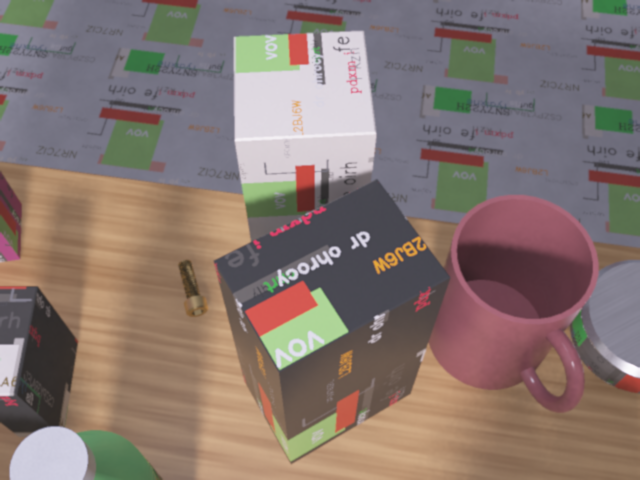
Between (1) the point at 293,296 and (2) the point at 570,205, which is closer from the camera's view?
(1) the point at 293,296

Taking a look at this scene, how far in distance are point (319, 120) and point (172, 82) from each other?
4.183 feet

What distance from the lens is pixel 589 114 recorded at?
1.541m

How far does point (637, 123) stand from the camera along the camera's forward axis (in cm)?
153.1

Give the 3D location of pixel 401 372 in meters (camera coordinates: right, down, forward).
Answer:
(0.047, 0.077, 0.447)

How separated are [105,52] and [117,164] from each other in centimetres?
29.1

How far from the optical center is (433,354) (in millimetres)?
519

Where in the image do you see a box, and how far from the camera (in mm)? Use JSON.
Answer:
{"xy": [33, 361], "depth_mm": 440}

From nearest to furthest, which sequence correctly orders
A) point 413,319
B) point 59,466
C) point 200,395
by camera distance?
point 59,466, point 413,319, point 200,395

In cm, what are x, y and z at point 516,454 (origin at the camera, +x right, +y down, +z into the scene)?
(12.5, 13.6, 48.8)

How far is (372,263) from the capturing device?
0.357 meters

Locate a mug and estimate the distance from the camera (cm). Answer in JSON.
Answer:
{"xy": [520, 280], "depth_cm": 52.6}

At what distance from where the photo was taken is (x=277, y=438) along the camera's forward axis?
19.02 inches

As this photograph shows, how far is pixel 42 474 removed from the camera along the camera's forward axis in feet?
0.981

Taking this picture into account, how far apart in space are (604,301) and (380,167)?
99.5cm

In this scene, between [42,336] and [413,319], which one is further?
[42,336]

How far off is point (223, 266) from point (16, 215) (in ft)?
0.886

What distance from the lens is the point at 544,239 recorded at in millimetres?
474

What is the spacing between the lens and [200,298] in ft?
1.720
